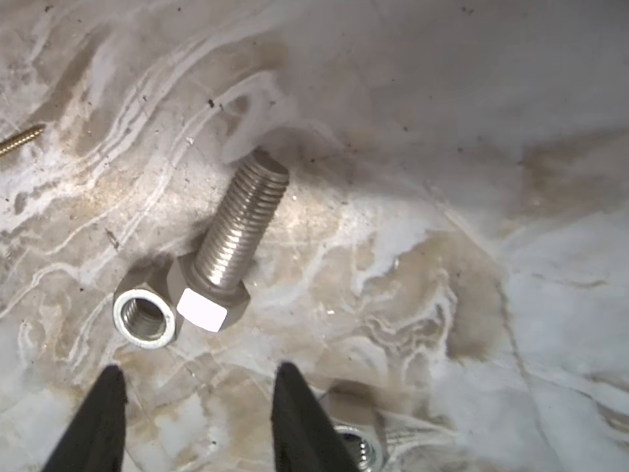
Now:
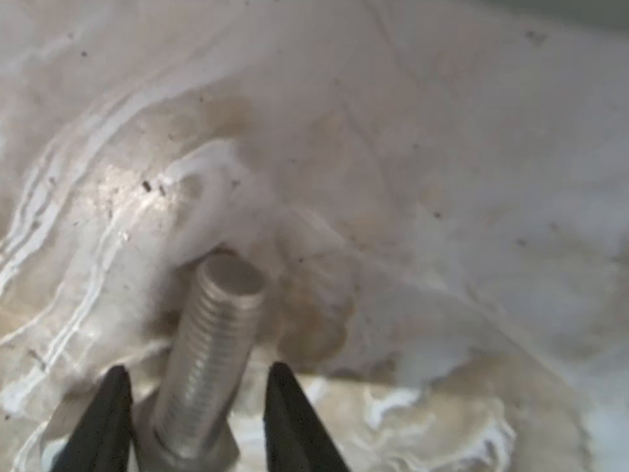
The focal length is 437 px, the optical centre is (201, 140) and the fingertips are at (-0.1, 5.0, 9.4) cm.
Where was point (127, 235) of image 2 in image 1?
[192, 140]
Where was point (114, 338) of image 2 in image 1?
[174, 221]
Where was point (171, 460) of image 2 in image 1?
[207, 285]
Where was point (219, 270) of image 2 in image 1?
[258, 159]
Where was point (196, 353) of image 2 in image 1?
[238, 211]
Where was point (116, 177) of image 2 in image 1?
[190, 96]
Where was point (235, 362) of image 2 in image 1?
[264, 222]
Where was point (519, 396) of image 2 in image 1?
[459, 268]
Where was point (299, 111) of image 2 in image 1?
[318, 54]
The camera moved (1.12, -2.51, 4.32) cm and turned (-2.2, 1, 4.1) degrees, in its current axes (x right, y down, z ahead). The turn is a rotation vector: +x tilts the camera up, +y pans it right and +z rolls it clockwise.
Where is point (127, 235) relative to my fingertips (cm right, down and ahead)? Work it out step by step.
In image 1: (192, 140)
Lens distortion: small
Without the rotation = (192, 140) rotated by (2.2, -1, -4.1) degrees = (184, 124)
Disparity in y = 124 - 235 = -111 px
Pixels from centre = 124 - 140 = -16 px
Depth = (focal length * move down - pixels from centre * move ahead) / disparity = (437 * (-2.51) - (-16) * 4.32) / (-111) = (-1096.87 - (-69.12)) / (-111) = -1027.75 / (-111) = 9.3 cm
Right of the camera = (x - centre x) * depth / focal length = (127 - 201) * 9.3 / 437 = -1.6 cm
Down from the camera = (y - centre y) * depth / focal length = (235 - 140) * 9.3 / 437 = 2.0 cm
Offset = (right, down, depth) - fingertips = (-1.6, 2.0, 9.3) - (-0.1, 5.0, 9.4) = (-1.5, -3.0, -0.1) cm
Would closing now pinch that exact spot? no
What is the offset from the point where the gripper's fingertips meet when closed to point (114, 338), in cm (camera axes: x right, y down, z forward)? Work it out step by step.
In image 1: (174, 221)
Lens distortion: small
Without the rotation = (174, 221) rotated by (2.2, -1, -4.1) degrees = (172, 206)
Disparity in y = 206 - 338 = -132 px
Pixels from centre = 206 - 140 = 66 px
Depth = (focal length * move down - pixels from centre * move ahead) / disparity = (437 * (-2.51) - 66 * 4.32) / (-132) = (-1096.87 - 285.12) / (-132) = -1381.99 / (-132) = 10.5 cm
Right of the camera ~ -2.1 cm
Down from the camera ~ 4.5 cm
Offset = (right, down, depth) - fingertips = (-2.1, 4.5, 10.5) - (-0.1, 5.0, 9.4) = (-2.0, -0.5, 1.1) cm
Would closing now pinch that exact spot? maybe
